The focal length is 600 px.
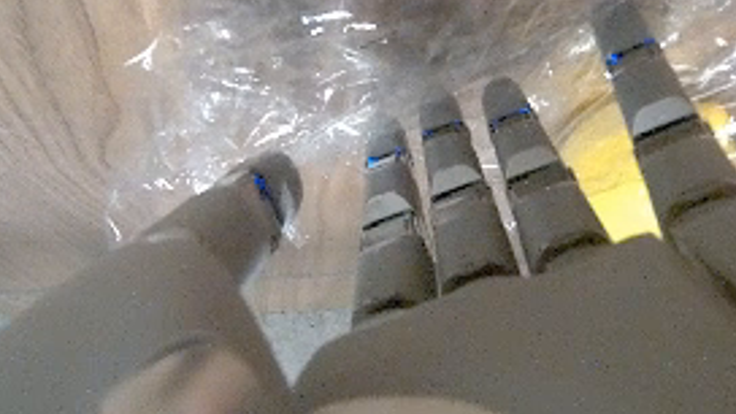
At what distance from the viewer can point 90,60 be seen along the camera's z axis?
0.172 meters

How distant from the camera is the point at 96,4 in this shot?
0.485 ft

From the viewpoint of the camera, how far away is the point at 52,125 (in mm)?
209

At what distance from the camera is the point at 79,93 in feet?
0.622

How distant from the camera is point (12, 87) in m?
0.184
